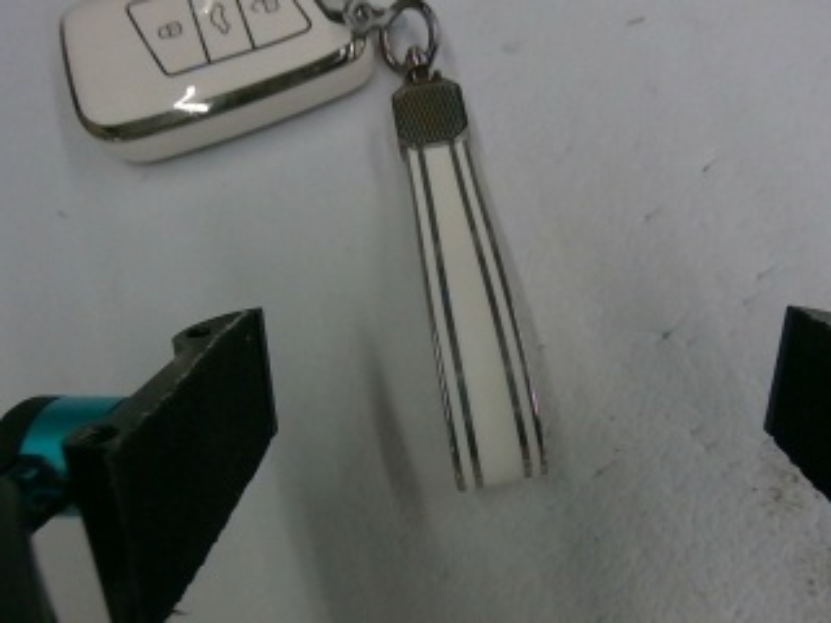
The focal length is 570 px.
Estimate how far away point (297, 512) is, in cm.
11.6
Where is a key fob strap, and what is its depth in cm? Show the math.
Location: (468, 294)
Edges: (425, 272), (502, 259)
Size in the image = sqrt((502 - 425)^2 + (272 - 259)^2) = 78 px
Real size ≈ 1.7 cm
Depth = focal length * real size / size in the image = 570 * 1.7 / 78 = 12.4 cm
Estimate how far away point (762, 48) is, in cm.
13.9
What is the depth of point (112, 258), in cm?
12.9
